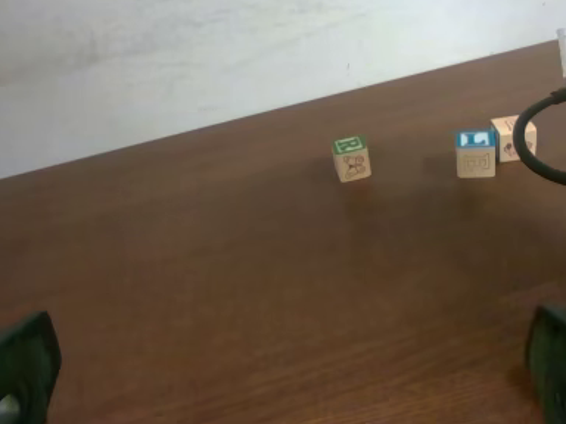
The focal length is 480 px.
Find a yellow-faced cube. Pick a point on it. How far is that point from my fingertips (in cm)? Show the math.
Where the fingertips would meet: pixel (291, 334), depth ≈ 9.5 cm
Yellow-faced cube: pixel (348, 149), depth ≈ 44.2 cm
Forward = object depth - fingertip depth = 44.2 - 9.5 = 34.7 cm
Right of the fingertips ≈ 4.9 cm
Down from the fingertips ≈ -4.8 cm
Total distance = √(forward² + right² + down²) = √(34.7² + 4.9² + (-4.8)²) = 35.4 cm
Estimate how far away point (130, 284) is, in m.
0.39
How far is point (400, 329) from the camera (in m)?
0.29
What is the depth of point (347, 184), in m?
0.45
